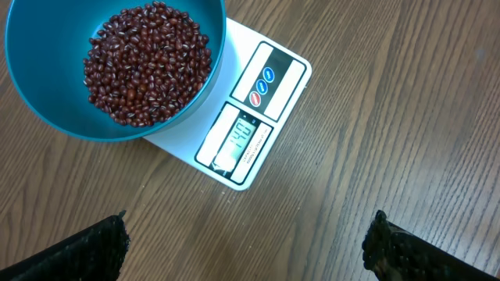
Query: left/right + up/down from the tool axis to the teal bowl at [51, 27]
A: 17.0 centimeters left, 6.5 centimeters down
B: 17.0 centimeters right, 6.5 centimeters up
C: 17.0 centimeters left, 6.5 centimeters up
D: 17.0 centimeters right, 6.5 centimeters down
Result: C
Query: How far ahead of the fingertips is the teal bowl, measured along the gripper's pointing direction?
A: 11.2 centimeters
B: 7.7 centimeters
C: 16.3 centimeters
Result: C
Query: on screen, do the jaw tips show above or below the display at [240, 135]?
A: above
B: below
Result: B
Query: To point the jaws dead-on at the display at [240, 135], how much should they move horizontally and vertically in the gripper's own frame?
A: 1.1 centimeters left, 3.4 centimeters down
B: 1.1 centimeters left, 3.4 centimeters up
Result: A
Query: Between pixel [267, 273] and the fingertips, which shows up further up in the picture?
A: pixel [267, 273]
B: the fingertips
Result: B
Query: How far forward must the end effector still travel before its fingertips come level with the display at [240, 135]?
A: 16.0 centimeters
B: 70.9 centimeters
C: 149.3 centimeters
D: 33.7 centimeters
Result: A
